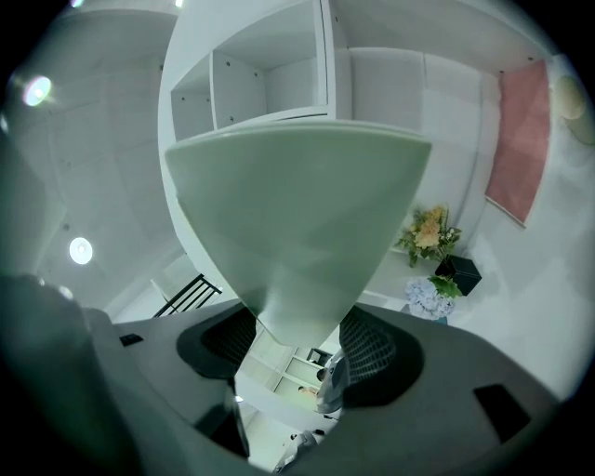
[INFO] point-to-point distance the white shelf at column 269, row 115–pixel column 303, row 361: 703 cm
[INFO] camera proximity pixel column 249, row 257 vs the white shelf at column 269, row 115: Pixel column 249, row 257
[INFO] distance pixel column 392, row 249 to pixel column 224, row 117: 72 cm
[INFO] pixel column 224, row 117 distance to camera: 30 cm
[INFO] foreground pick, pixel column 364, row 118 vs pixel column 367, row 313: Pixel column 367, row 313
